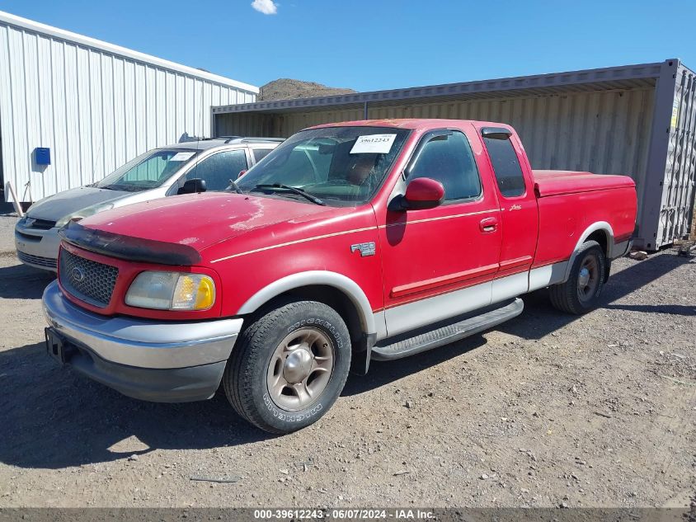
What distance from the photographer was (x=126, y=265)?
3155mm

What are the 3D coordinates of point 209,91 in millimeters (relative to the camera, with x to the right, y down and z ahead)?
(-4117, -5064, 17206)

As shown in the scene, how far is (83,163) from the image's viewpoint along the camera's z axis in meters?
14.3

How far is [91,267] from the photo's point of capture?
3411mm

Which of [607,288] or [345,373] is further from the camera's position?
[607,288]

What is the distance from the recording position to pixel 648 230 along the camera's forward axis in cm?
888

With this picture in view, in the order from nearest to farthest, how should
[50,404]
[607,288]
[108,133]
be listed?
[50,404]
[607,288]
[108,133]

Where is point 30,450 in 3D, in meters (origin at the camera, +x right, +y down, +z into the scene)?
(-1.82, 1.09, 3.30)

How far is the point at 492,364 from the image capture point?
4.83 m

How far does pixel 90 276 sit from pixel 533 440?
9.34 feet

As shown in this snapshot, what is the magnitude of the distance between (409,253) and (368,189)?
53 cm

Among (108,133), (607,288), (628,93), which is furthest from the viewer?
(108,133)

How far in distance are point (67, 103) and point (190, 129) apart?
368 cm

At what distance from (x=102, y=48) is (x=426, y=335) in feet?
43.1

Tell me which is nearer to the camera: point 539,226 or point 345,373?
point 345,373

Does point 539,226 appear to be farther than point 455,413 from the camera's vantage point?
Yes

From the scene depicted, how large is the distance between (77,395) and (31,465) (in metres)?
0.88

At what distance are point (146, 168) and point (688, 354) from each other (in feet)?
21.8

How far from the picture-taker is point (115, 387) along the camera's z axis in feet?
10.2

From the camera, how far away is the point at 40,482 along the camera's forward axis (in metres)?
3.01

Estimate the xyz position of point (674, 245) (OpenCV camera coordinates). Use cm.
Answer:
(614, -30, 1086)

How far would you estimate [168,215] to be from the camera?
3.59m

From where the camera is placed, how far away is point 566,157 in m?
12.4
